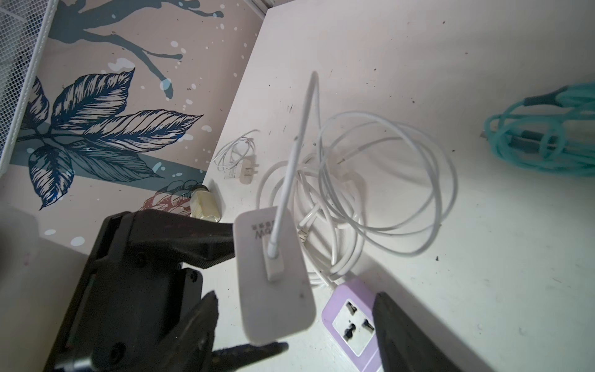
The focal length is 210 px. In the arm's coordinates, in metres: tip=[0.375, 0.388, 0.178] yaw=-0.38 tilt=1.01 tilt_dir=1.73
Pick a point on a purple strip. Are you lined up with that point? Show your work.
Purple strip: at (351, 322)
Where the gripper would land if lowered straight down: (297, 302)
Offset right in the picture ≈ -0.040 m (as if seen from straight overhead; perspective puts the point's pixel right of the landing spot)
Offset up in the picture ≈ -0.033 m
Picture right, in the arm's axes = (cos(yaw), sin(yaw)) = (cos(-0.38), sin(-0.38)) = (0.929, -0.371)
Picture up, in the arm's axes = (-sin(yaw), cos(yaw)) = (0.371, 0.929)
Move = offset right * picture right + offset up * picture up = -0.040 * (0.929, -0.371) + (-0.033) * (0.371, 0.929) = (-0.049, -0.016) m
New position = tip + move = (0.375, 0.388) + (-0.049, -0.016) = (0.326, 0.372) m
Length of the move = sqrt((-0.049)^2 + (-0.016)^2) = 0.052 m
Lined up (within 0.02 m)? 0.052 >= 0.02, so no
